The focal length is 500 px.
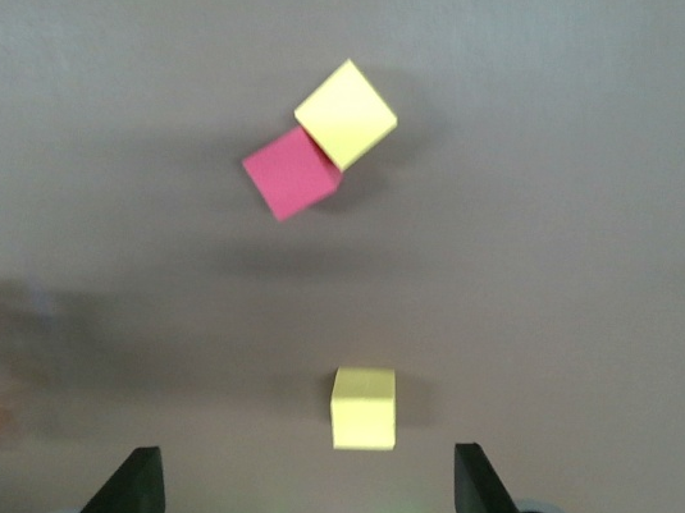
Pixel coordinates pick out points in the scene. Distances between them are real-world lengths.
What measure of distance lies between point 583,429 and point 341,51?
465 mm

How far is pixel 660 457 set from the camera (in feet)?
1.749

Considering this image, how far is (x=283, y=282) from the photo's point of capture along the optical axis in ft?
1.712

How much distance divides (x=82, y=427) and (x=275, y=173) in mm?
447

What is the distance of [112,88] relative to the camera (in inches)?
18.77

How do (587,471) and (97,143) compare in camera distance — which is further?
(587,471)

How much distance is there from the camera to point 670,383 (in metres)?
0.504

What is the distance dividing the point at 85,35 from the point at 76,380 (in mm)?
393

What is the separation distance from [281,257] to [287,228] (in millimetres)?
33

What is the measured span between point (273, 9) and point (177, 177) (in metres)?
0.182

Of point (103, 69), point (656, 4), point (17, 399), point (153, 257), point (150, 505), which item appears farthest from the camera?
point (17, 399)

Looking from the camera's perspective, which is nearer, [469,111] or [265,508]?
[469,111]

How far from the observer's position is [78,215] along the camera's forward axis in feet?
1.722

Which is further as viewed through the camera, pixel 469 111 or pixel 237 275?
pixel 237 275

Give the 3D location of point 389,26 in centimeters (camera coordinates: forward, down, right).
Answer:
(43.1, -19.8, 4.1)

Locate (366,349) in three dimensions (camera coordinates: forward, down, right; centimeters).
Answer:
(53.7, 10.2, 2.6)

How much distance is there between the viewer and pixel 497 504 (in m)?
0.113

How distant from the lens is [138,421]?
60.7cm

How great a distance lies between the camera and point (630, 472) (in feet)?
1.784

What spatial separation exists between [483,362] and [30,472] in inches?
24.42

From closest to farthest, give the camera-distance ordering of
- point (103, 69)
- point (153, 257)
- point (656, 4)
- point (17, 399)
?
1. point (656, 4)
2. point (103, 69)
3. point (153, 257)
4. point (17, 399)

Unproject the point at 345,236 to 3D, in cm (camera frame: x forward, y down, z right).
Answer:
(49.8, -2.0, 0.3)

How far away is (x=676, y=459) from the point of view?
53.1 cm
